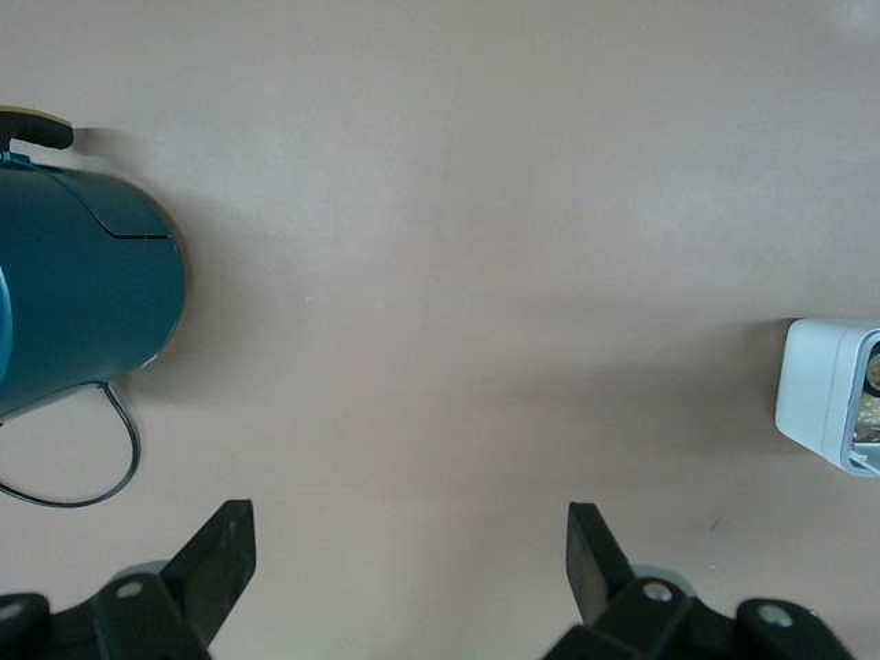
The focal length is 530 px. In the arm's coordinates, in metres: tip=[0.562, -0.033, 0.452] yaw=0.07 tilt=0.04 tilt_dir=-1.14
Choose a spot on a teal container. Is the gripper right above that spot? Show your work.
Teal container: pixel (90, 255)
Where the gripper would land: (430, 341)
Error right in the picture ≈ -0.277 m
Error up in the picture ≈ 0.101 m
Picture right, in the arm's axes = (cos(yaw), sin(yaw)) = (cos(0.07), sin(0.07)) = (0.998, 0.070)
Picture up, in the arm's axes = (-sin(yaw), cos(yaw)) = (-0.070, 0.998)
Move = error right · picture right + error up · picture up = -0.277 · (0.998, 0.070) + 0.101 · (-0.070, 0.998) = (-0.284, 0.081) m
New position = tip + move = (0.562, -0.033) + (-0.284, 0.081) = (0.278, 0.048) m
Distance to move = √((-0.284)² + 0.081²) = 0.295 m
Lined up (within 0.02 m)? 0.295 ≥ 0.02, so no
